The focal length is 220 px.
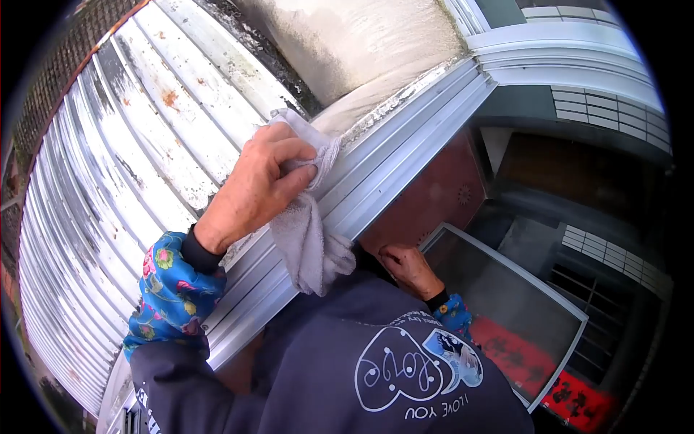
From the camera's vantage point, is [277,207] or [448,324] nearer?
[277,207]

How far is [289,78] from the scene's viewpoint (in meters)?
1.127

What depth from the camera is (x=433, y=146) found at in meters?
0.341

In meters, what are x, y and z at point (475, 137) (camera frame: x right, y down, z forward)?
(1.096, -0.680, 1.447)

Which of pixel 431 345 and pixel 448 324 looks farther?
pixel 448 324

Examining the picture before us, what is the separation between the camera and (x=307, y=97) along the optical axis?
47.56 inches

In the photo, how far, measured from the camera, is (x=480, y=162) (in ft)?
5.149

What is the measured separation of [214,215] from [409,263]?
13.22 inches

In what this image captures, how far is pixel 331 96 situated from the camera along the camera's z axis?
1.001m

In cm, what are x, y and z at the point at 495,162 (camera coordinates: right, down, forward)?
(138.0, -53.5, 155.6)

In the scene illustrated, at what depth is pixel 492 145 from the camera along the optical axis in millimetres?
1444

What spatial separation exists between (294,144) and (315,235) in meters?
0.107

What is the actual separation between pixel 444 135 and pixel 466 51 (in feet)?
0.921

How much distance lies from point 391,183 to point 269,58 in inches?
51.16

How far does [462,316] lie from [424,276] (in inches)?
4.54

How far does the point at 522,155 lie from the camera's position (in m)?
1.278

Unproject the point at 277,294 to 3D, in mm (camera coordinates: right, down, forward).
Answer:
(-86, 102, 300)

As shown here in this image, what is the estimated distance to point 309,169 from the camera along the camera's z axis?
0.771 ft

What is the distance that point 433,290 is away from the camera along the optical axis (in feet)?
1.229

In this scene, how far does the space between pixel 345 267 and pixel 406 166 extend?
18.2cm
